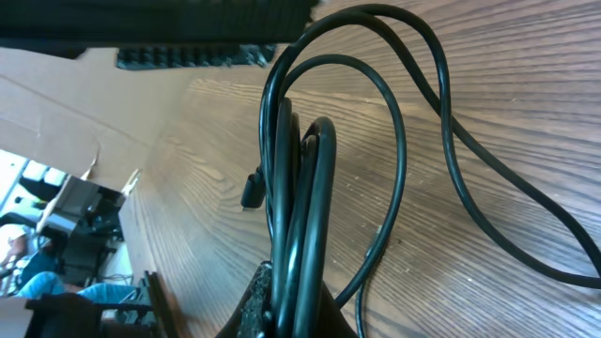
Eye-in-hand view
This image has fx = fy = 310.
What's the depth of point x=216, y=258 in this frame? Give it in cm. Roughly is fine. 40 centimeters
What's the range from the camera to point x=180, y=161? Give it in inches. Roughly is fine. 25 inches
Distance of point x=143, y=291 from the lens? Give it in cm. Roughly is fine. 46 centimeters
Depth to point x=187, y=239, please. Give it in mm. 483 millimeters
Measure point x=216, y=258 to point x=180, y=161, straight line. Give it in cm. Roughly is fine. 31 centimeters
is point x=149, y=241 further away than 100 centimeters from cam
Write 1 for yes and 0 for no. 0
